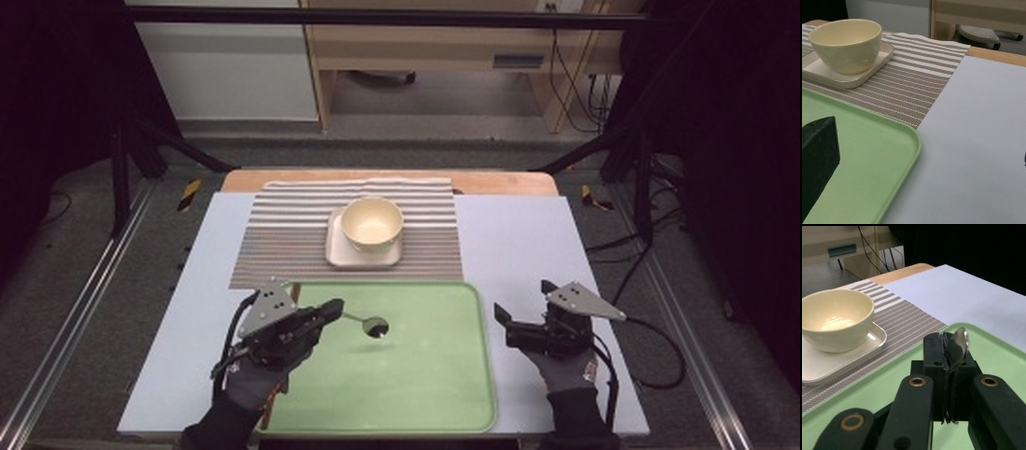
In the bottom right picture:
How far from the camera would you say point (836, 252) is? (in centimeters) Round it.
145
How far are point (878, 308) and point (887, 402) from each other? (in centimeters) Round it.
23
Tell me the distance from the camera to point (863, 366). (in centimeters) Round it.
31
Which sits further from the lens, point (822, 319) or point (923, 251)?
point (923, 251)
I want to know how far point (836, 252) is from point (957, 265). (in centimeters) Round it.
86
Looking at this photo, what's the depth of point (887, 402)? (in centimeters) Round it.
26
